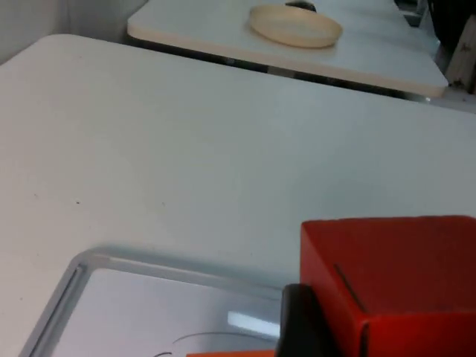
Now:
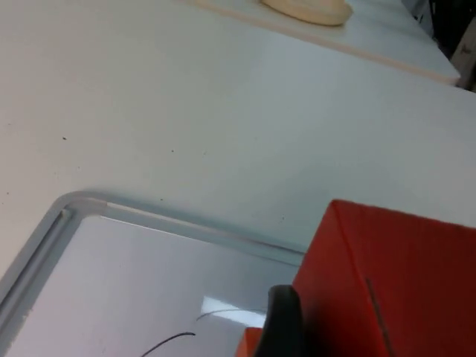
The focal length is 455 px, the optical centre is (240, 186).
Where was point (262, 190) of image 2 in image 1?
[240, 231]
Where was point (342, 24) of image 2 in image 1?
[333, 44]
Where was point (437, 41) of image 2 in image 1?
[437, 40]
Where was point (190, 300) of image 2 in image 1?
[174, 334]
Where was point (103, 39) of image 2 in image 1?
[109, 99]
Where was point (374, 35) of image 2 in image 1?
[365, 50]
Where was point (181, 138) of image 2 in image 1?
[174, 190]
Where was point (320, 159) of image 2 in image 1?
[294, 195]
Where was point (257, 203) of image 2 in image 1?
[235, 243]
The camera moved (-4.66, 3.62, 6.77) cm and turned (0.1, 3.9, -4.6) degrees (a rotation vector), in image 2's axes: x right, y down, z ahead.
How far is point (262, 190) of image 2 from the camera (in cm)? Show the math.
Match in image 1: (240, 231)
Lens distortion: small
With the camera's turn undone = (240, 231) rotated by (-0.1, -3.9, 4.6) degrees = (205, 231)
Parallax in x = 205 - 262 = -57 px
Pixels from centre = 205 - 240 = -35 px
Depth = (focal length * move right - pixels from centre * move ahead) / parallax = (455 * (-4.66) - (-35) * 6.77) / (-57) = (-2120.3 - (-236.95)) / (-57) = -1883.35 / (-57) = 33.0 cm
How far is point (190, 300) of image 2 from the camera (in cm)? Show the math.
Match in image 1: (174, 334)
Lens distortion: small
With the camera's turn undone = (174, 334) rotated by (-0.1, -3.9, 4.6) degrees = (130, 330)
Parallax in x = 130 - 190 = -60 px
Pixels from centre = 130 - 240 = -110 px
Depth = (focal length * move right - pixels from centre * move ahead) / parallax = (455 * (-4.66) - (-110) * 6.77) / (-60) = (-2120.3 - (-744.7)) / (-60) = -1375.6 / (-60) = 22.9 cm
